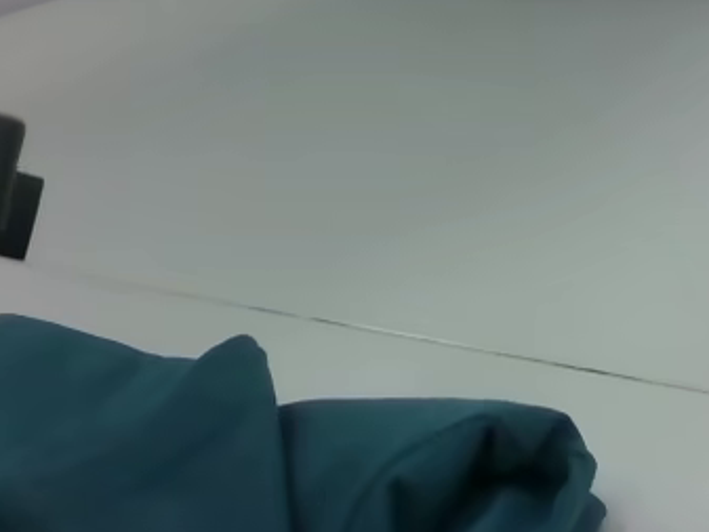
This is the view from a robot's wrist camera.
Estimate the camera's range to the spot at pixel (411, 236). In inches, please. 23.4 in
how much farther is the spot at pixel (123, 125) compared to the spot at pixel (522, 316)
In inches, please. 11.9 in
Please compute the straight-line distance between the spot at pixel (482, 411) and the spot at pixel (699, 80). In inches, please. 19.0 in
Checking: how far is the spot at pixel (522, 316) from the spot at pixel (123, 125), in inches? 15.1 in
